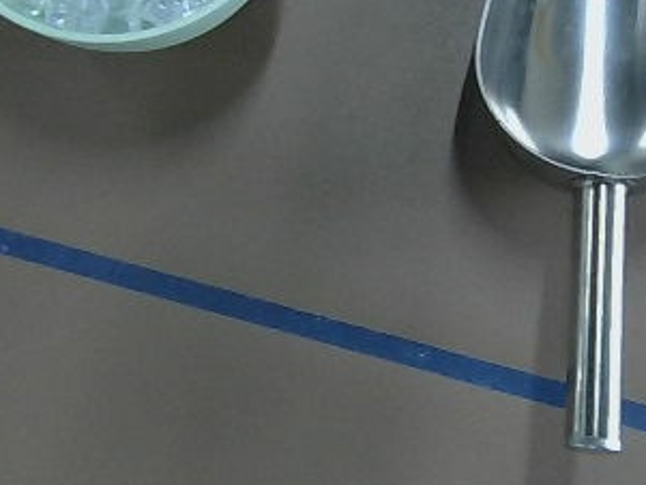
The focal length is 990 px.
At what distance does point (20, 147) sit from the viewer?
1.358ft

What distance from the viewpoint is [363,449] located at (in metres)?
0.382

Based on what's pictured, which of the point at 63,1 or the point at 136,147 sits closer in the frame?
the point at 63,1

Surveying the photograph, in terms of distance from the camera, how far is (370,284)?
393 mm

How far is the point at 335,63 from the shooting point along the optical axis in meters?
0.410

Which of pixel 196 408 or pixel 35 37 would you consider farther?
pixel 35 37

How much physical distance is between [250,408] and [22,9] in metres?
0.172

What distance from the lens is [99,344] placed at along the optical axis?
39.8 cm

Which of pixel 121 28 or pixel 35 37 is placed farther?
pixel 35 37

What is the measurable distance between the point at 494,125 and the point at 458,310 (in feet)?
0.247

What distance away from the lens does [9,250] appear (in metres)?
0.407

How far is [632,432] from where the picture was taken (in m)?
0.375

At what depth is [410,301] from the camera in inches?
15.36

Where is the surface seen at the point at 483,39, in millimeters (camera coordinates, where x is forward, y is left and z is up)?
(368, -60, 76)

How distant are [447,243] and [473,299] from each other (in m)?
0.025

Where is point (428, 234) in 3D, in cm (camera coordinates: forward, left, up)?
(39.4, -4.2, 0.3)

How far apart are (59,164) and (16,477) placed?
123mm

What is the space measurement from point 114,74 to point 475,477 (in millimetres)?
217

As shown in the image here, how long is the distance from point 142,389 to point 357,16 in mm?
174

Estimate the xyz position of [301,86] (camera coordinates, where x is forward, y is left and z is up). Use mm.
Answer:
(409, 9, 64)

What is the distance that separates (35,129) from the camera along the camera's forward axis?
1.360 feet
